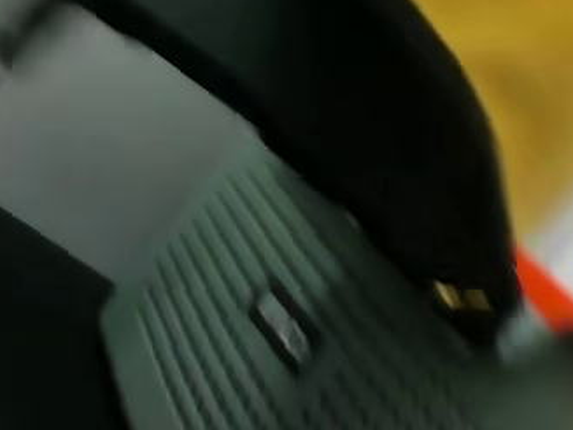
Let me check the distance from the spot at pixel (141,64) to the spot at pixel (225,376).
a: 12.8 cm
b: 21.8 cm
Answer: b
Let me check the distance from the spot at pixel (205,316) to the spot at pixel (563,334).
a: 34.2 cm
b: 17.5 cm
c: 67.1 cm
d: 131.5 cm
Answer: b
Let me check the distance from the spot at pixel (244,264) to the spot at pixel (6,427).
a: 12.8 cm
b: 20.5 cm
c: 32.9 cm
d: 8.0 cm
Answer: a
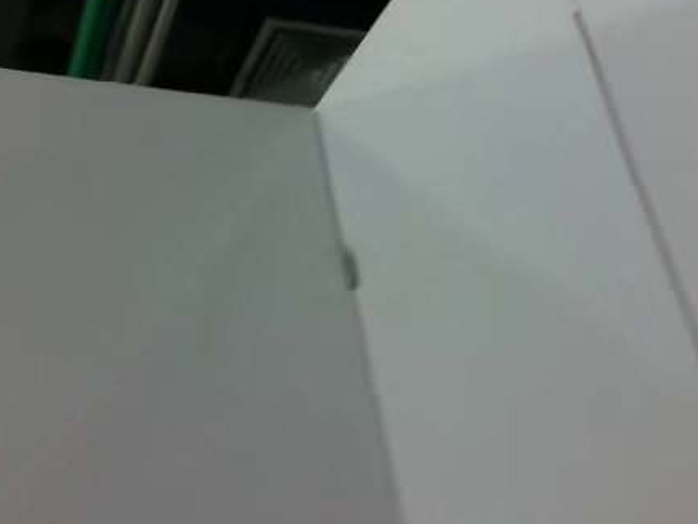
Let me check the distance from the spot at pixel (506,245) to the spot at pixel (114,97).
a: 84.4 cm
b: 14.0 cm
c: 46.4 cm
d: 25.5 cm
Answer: c
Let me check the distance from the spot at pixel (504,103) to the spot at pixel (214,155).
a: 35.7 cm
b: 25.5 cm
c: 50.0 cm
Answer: a
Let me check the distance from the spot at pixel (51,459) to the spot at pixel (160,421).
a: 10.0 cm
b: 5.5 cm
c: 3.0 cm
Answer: a
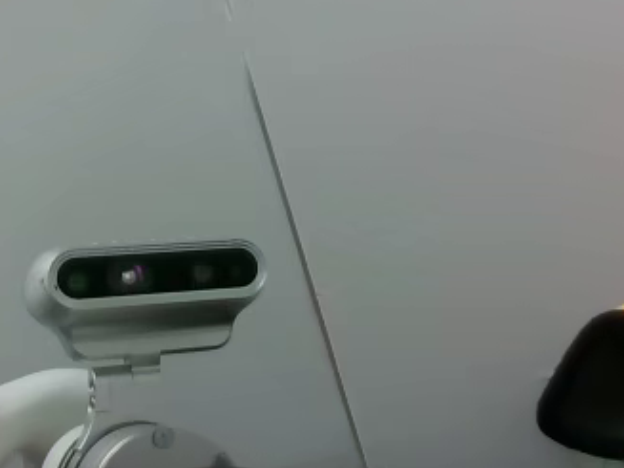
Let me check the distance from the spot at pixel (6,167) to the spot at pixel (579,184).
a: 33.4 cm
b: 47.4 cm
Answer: a
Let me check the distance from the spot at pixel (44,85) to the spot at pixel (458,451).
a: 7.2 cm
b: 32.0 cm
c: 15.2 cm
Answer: b
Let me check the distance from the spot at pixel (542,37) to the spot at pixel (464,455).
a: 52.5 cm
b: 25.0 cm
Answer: b
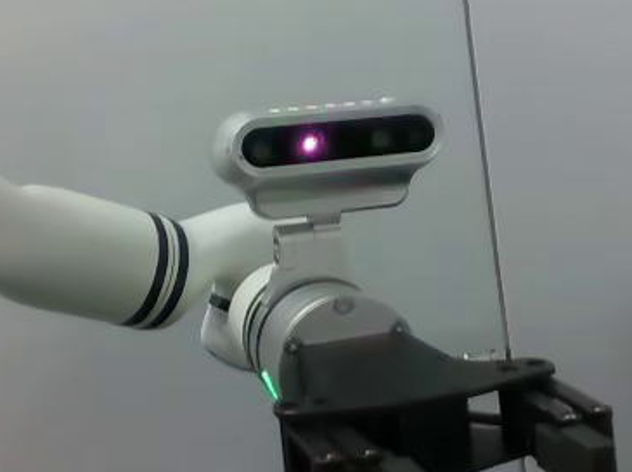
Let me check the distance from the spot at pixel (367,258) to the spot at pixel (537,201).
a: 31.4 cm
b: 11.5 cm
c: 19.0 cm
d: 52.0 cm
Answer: b
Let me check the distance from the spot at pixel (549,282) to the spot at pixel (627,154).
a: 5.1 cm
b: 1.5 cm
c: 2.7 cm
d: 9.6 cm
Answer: d
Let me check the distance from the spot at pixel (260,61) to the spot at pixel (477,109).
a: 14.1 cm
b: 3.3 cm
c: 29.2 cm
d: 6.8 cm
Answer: a
